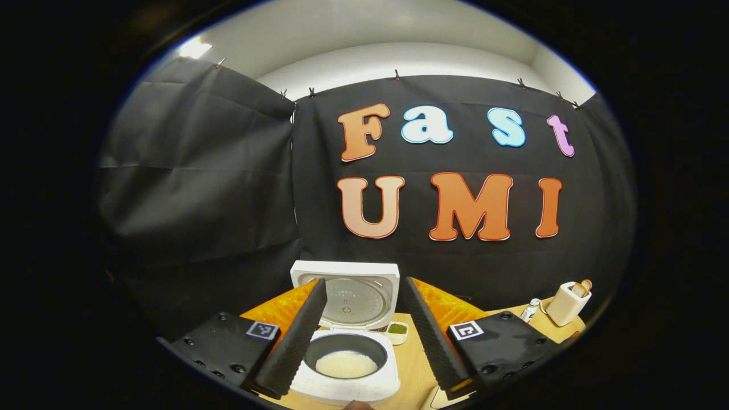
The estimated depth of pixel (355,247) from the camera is 0.845 m.
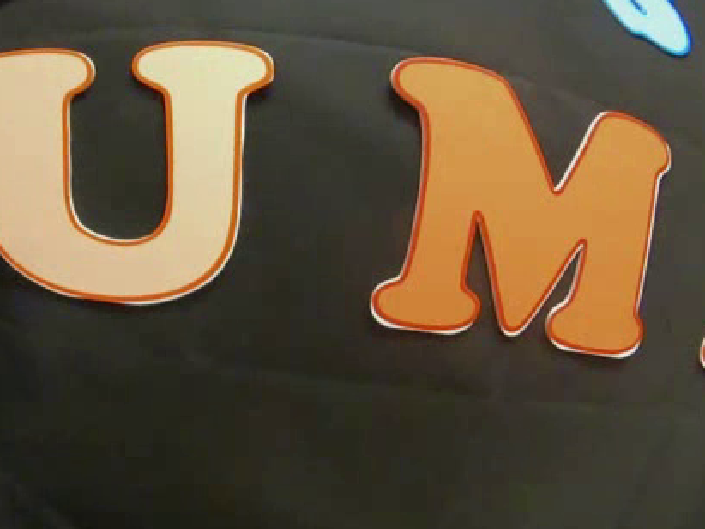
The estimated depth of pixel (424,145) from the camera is 0.531 m.
